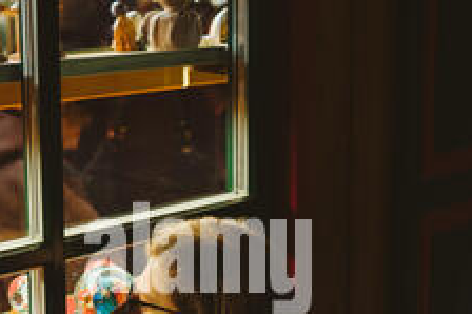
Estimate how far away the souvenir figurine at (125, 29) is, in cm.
171.2
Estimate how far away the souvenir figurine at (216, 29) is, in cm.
181.5
